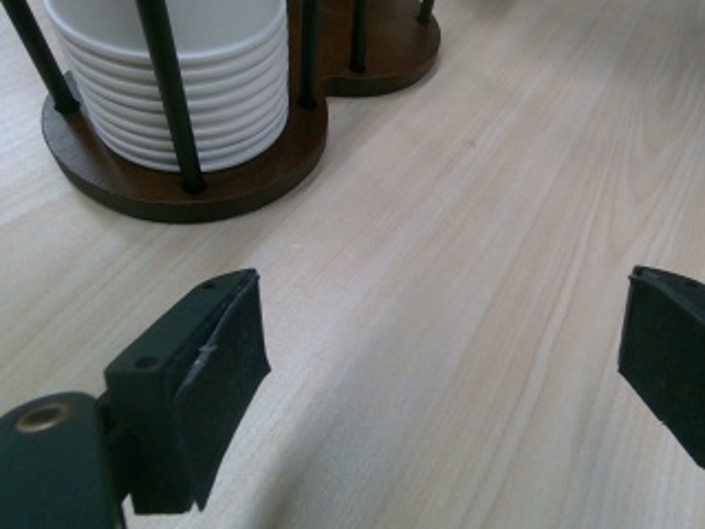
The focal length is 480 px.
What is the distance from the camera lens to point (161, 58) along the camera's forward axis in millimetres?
128

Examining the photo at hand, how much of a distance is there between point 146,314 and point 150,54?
3.03 inches

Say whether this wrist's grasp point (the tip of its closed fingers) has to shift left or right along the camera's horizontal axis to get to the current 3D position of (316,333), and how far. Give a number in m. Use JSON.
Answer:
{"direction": "left", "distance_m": 0.032}

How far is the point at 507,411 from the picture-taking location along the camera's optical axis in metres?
0.15

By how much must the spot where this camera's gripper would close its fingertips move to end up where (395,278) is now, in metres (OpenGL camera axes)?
(-0.004, 0.002, -0.061)

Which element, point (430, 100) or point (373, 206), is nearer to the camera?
point (373, 206)

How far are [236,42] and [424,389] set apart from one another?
0.12 m

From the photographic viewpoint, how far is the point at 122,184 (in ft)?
0.57

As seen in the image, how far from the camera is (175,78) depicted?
13.4cm

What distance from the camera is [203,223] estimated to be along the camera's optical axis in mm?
180

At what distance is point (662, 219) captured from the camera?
0.20 m

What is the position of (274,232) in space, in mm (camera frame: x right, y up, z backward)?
(-28, 12, -181)

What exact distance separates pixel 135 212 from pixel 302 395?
0.09 metres

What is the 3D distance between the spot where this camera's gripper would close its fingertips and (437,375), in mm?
50

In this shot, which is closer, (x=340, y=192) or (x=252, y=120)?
(x=252, y=120)

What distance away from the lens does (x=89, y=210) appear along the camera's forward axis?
17.9 centimetres

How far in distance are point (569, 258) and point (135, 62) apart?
165 mm

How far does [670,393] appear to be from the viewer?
3.16 inches

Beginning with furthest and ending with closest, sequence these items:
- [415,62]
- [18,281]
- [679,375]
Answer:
[415,62] → [18,281] → [679,375]

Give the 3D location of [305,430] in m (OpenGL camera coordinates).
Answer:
(-0.013, -0.048, -0.140)

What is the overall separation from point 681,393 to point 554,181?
0.15m

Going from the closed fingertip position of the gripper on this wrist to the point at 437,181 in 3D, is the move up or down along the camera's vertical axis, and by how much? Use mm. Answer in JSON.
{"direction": "up", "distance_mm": 43}

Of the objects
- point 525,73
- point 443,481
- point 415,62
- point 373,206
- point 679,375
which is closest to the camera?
point 679,375

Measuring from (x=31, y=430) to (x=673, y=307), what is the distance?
0.316 ft

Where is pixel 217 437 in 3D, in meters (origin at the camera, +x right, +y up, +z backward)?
(-0.021, -0.027, -0.078)

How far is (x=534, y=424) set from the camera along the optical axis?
0.14 m

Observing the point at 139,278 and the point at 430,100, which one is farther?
the point at 430,100
